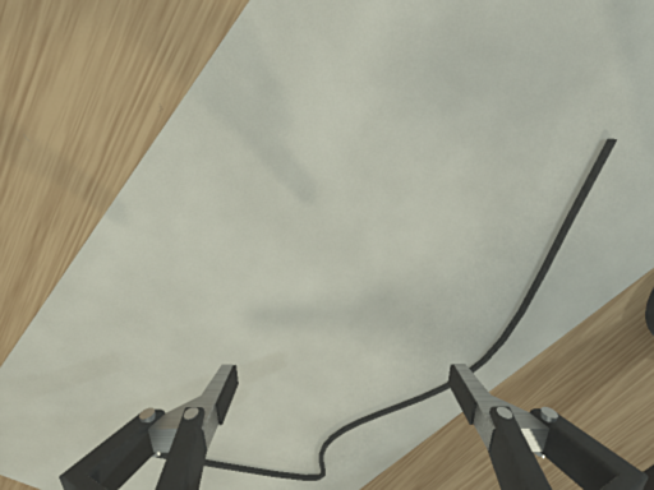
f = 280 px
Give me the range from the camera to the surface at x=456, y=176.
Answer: ~15.3 centimeters
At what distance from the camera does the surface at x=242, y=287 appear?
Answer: ~16.8 centimeters
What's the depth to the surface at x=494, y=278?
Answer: ~17.7 centimeters
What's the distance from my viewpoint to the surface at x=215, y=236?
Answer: ~15.6 centimeters
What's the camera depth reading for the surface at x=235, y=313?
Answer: ~17.4 centimeters
